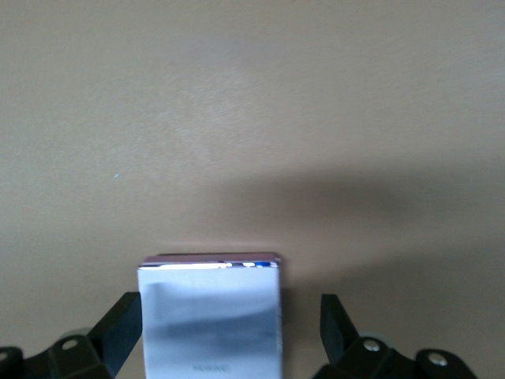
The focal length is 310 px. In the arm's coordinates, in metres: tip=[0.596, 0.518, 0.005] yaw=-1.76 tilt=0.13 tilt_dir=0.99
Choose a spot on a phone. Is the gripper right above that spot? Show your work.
Phone: pixel (211, 320)
Where the gripper would land: (234, 301)
Offset right in the image ≈ -0.010 m
Offset up in the image ≈ -0.006 m
Image right, in the arm's axes = (cos(yaw), sin(yaw)) = (cos(-1.76), sin(-1.76)) = (-0.188, -0.982)
Image up, in the arm's axes = (-sin(yaw), cos(yaw)) = (0.982, -0.188)
Move = offset right * image right + offset up * image up = -0.010 * (-0.188, -0.982) + (-0.006) * (0.982, -0.188) = (-0.004, 0.011) m
Target = tip + move = (0.596, 0.518) + (-0.004, 0.011) = (0.592, 0.529) m
Distance to move = sqrt((-0.004)^2 + 0.011^2) = 0.012 m
Lined up (within 0.02 m)? 0.012 < 0.02, so yes
